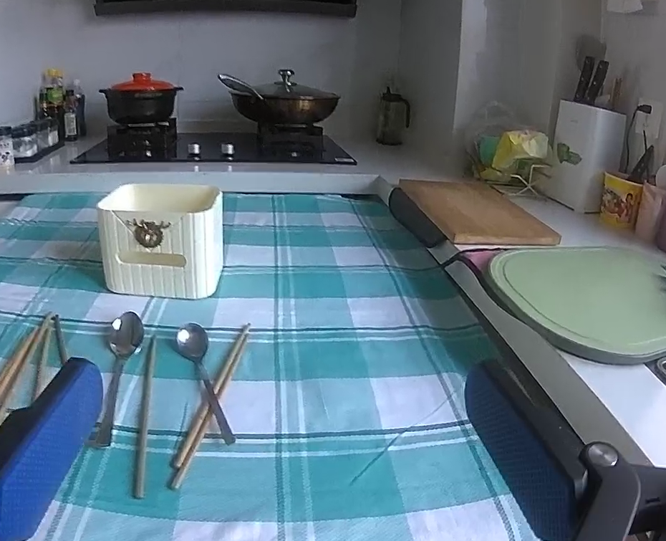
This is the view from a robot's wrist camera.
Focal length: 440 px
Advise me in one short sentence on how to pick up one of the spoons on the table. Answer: Grip it across the middle of its thin handle and lift it gently, without dragging the cloth.
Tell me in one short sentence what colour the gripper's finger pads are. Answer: The gripper's finger pads are blue.
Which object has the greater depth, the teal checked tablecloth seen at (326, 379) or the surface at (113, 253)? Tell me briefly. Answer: Probably the surface at (113, 253).
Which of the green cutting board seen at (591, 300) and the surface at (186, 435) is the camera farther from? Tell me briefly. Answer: I think the green cutting board seen at (591, 300).
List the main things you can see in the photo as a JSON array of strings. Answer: ["checked tablecloth", "utensil holder", "spoons", "chopsticks", "cutting boards", "pot", "wok with a lid", "gas stove", "knives", "bottles"]
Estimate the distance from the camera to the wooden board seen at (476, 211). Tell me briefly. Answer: 77.3cm from the camera.
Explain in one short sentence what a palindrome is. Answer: A palindrome is a word or phrase that reads the same forwards and backwards, such as "level".
